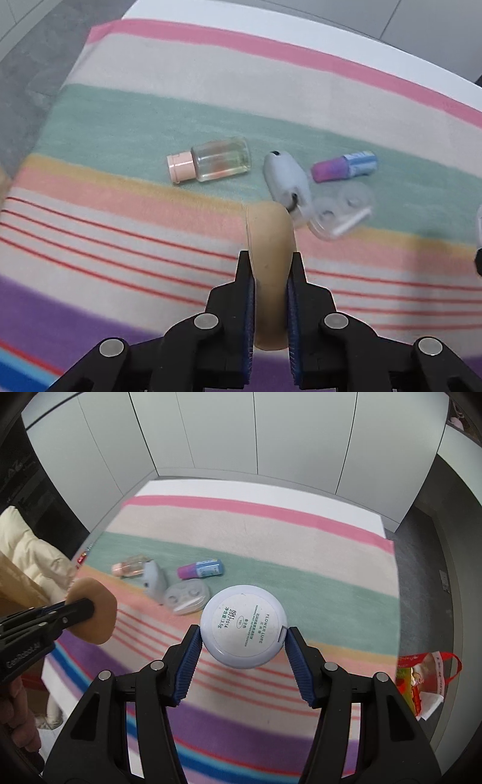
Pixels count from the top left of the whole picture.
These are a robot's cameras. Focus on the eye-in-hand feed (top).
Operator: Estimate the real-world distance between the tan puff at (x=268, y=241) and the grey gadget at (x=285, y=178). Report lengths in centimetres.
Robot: 10.4 centimetres
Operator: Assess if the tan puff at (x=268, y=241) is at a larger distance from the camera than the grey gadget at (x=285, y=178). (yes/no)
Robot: No
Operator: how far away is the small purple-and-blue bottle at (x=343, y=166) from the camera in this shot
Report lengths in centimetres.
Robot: 23.4 centimetres
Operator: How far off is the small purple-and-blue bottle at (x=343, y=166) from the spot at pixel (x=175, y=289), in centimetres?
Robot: 15.8 centimetres
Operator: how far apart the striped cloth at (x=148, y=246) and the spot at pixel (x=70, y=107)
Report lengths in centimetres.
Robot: 15.7 centimetres
